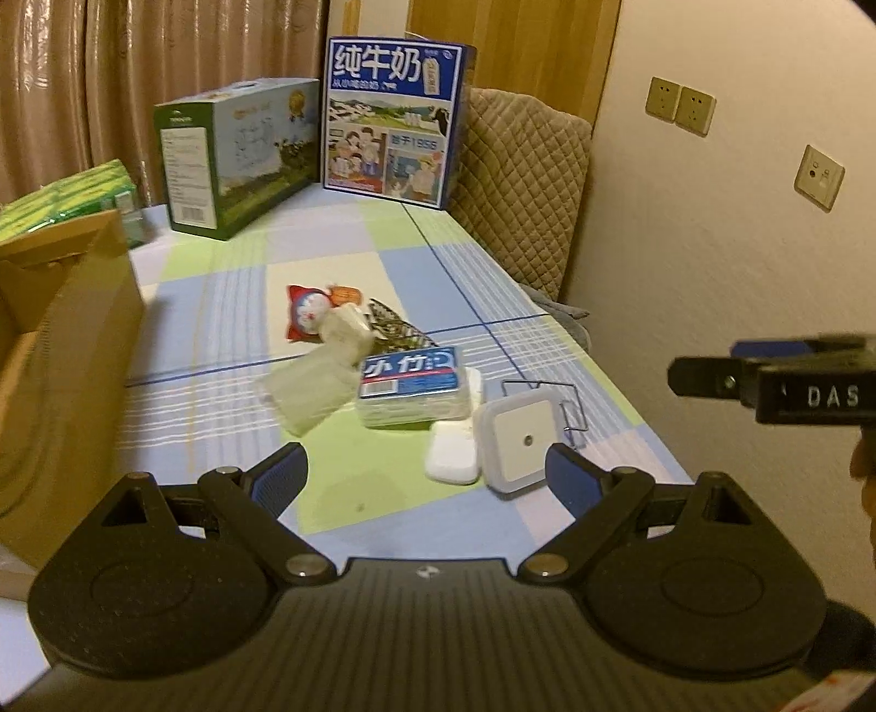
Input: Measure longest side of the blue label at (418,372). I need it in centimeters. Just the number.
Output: 7.5
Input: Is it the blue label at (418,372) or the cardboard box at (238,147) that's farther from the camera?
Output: cardboard box
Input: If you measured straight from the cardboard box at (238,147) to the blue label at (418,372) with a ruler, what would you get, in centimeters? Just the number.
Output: 41.4
